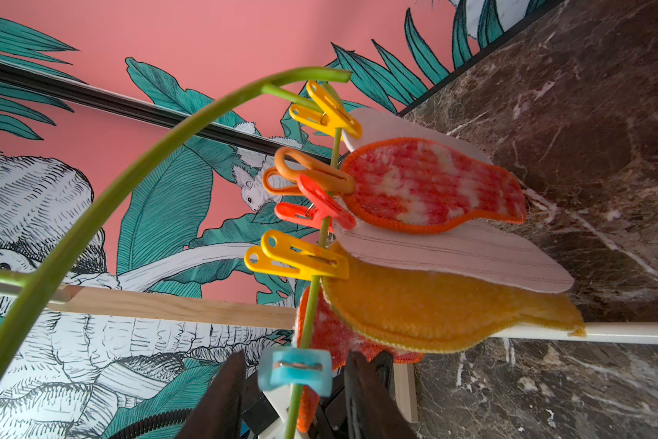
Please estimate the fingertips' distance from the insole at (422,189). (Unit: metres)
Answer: 0.16 metres.
